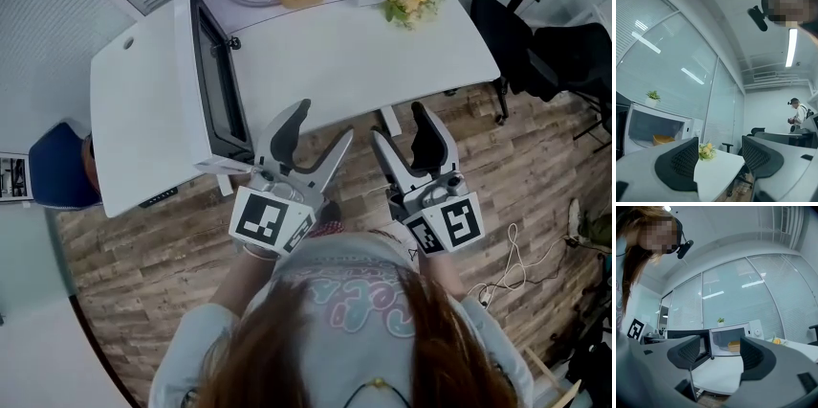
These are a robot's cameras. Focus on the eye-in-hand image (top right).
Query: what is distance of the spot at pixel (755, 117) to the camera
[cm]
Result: 259.0 centimetres
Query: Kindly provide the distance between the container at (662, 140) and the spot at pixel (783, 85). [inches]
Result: 139.5 inches
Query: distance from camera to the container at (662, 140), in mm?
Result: 356 millimetres
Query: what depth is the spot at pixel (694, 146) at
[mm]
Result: 83 millimetres
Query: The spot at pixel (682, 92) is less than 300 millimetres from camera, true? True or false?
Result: False
